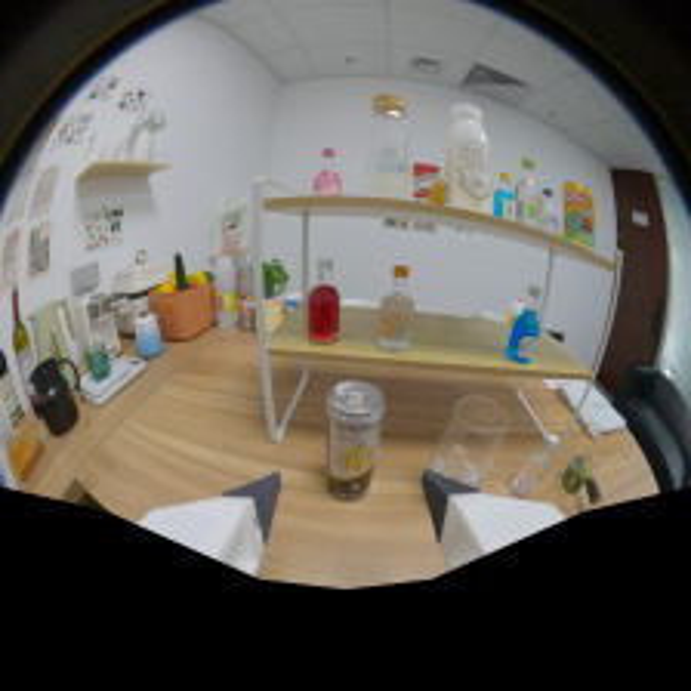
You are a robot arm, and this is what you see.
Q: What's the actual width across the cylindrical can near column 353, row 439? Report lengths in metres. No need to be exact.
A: Looks like 0.05 m.
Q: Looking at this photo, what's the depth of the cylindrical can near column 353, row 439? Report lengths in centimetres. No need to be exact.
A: I'd estimate 24 cm.
